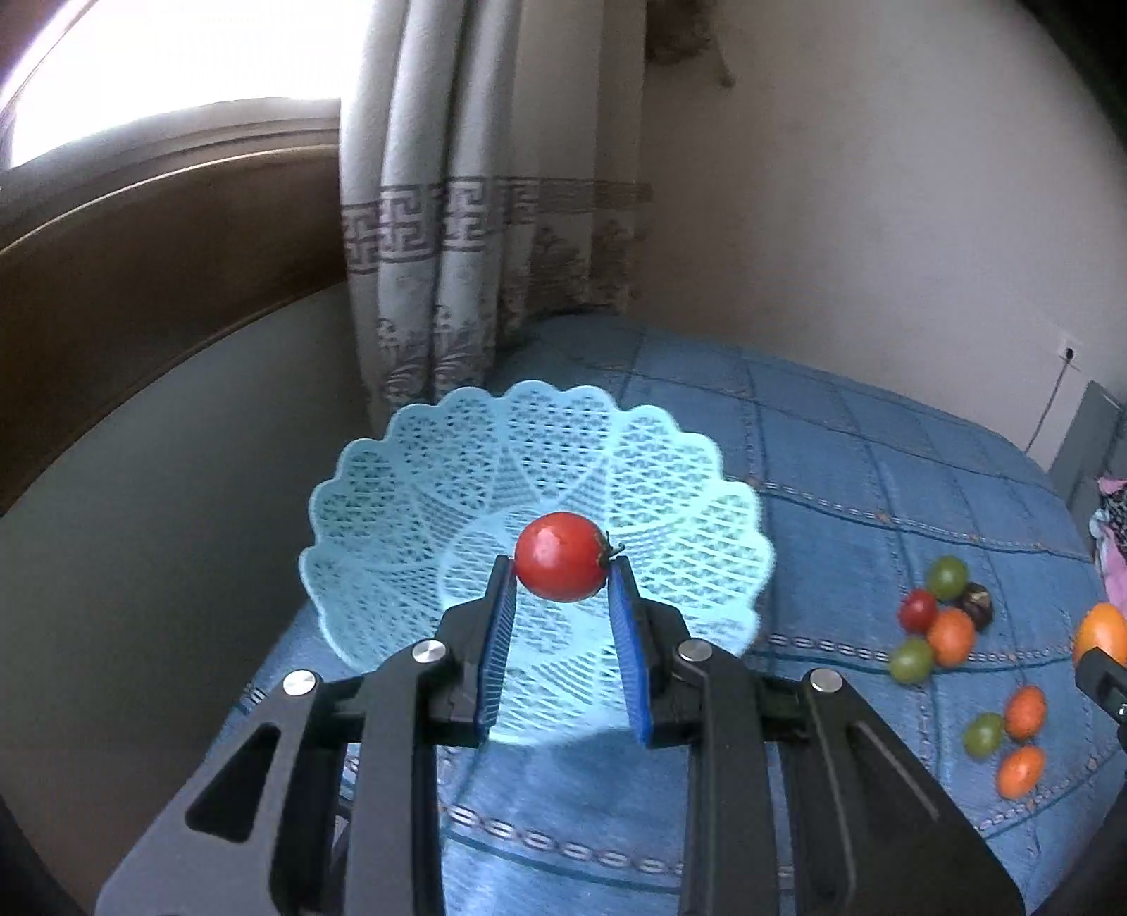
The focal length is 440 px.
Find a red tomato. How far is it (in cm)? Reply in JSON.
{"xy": [561, 554], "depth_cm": 11.4}
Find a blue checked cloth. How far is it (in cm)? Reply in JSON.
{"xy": [870, 481], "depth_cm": 31.2}
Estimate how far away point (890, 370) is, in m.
0.95
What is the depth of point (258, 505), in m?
0.26
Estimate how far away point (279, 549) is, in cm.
28.4
